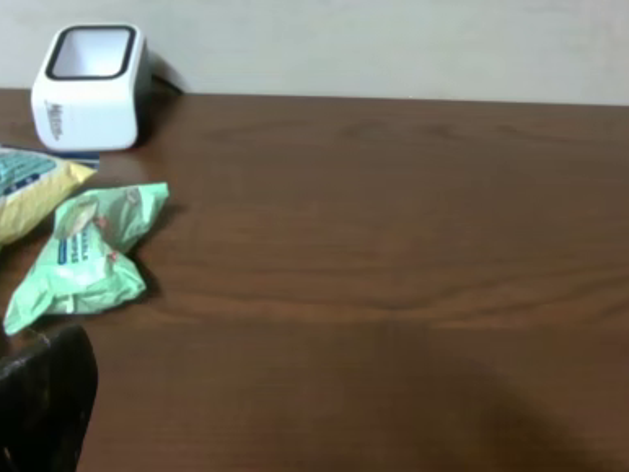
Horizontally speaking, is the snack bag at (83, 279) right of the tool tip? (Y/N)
N

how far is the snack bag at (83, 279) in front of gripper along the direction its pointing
About 17.8 cm along the axis.

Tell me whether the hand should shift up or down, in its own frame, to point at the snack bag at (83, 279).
Go down.

